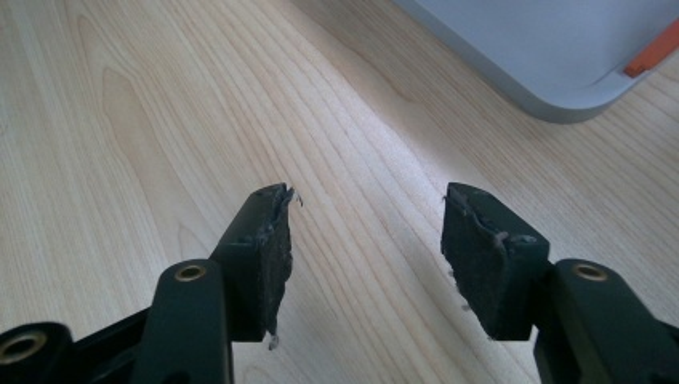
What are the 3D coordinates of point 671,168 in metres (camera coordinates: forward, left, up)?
(0.134, -0.129, 0.009)

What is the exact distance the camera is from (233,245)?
0.071 metres

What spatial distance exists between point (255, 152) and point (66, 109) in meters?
0.141

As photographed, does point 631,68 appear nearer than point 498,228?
No

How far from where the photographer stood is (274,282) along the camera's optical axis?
0.083 metres

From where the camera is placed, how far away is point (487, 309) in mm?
79

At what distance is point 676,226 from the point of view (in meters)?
0.128

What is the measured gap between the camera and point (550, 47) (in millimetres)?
149

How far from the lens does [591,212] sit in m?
0.136

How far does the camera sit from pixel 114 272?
0.176 metres

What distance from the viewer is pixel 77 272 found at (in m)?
0.181

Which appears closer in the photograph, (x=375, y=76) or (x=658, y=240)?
(x=658, y=240)

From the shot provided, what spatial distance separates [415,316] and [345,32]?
5.78 inches

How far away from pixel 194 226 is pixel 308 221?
0.195ft

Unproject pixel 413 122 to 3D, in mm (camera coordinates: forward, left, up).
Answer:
(163, -35, 33)

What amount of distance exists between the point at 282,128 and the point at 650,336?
0.515 feet

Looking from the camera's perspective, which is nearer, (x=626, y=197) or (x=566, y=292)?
(x=566, y=292)
